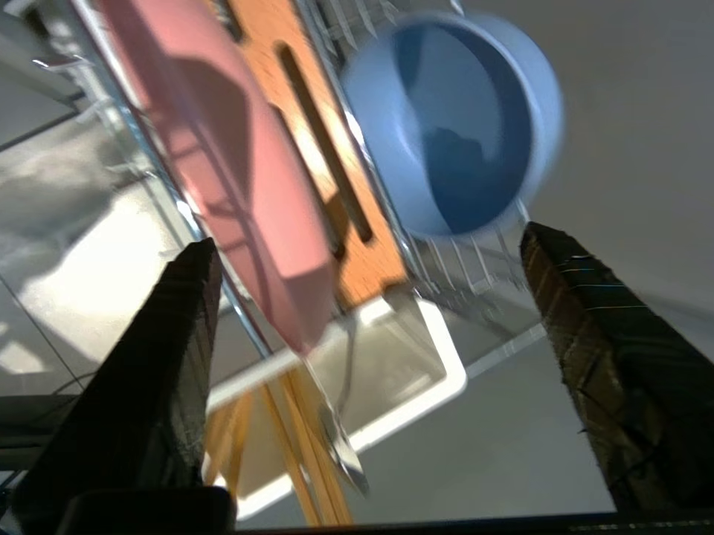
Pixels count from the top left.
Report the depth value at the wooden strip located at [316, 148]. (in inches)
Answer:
approx. 9 in
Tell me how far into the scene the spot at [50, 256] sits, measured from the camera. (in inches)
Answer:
approx. 29 in
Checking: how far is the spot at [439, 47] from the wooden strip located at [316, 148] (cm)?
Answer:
approx. 7 cm
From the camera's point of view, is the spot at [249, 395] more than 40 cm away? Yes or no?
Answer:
no
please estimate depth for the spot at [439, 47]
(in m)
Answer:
approx. 0.23 m
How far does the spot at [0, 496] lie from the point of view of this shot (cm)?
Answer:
approx. 55 cm
